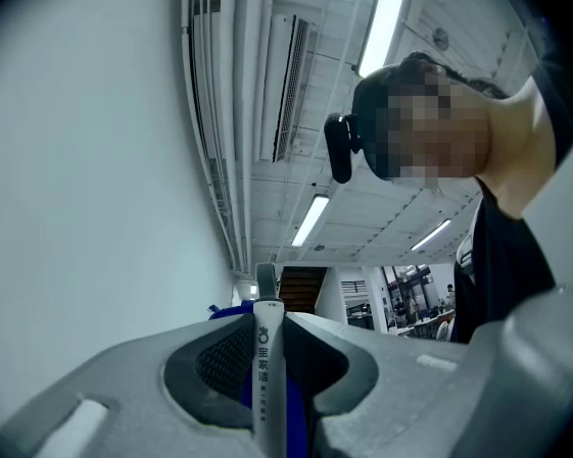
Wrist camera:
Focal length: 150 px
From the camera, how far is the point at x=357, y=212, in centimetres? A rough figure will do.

Around 270 centimetres.

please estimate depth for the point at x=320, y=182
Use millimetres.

Around 2131 millimetres.

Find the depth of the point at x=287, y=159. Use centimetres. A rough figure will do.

Around 182 centimetres.

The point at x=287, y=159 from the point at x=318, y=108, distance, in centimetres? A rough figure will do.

Around 67 centimetres.

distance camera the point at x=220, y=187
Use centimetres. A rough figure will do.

Around 180 centimetres.

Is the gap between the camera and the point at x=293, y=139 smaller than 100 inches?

Yes.

